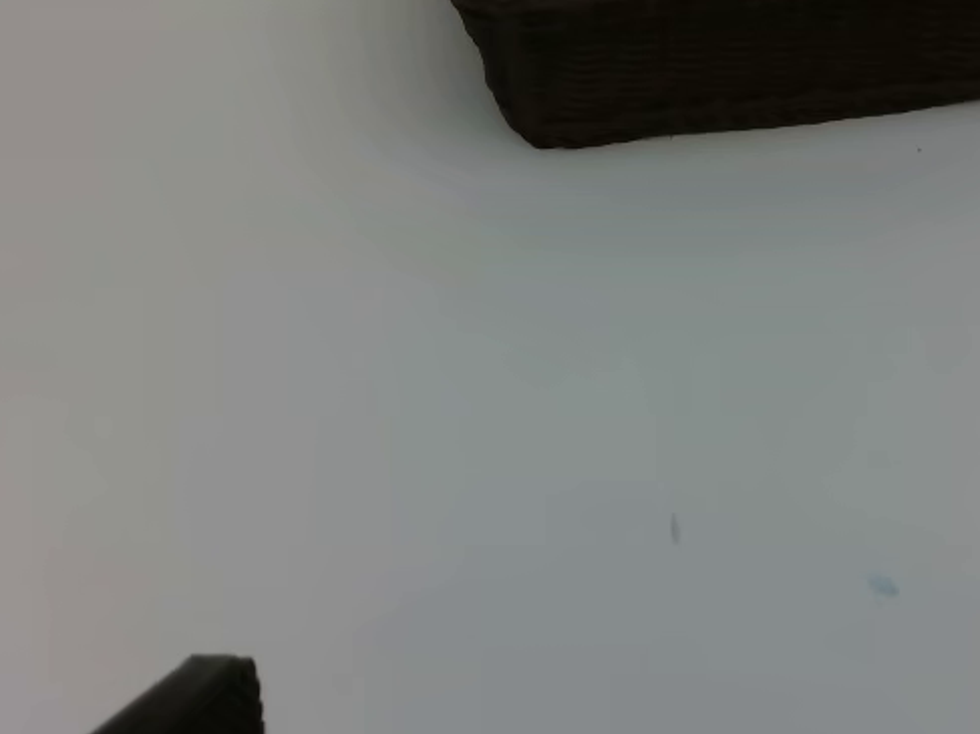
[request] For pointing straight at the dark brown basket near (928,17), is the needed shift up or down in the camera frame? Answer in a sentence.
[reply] To face the dark brown basket near (928,17) head-on, the arm should shift in its camera frame up.
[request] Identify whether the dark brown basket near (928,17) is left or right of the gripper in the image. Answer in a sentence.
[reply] In the photo, the dark brown basket near (928,17) is found to the right of the gripper.
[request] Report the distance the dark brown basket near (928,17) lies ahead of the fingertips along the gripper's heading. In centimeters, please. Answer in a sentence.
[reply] Looking down the gripper's axis, the fingertips are behind the dark brown basket near (928,17) by 42.4 centimeters.
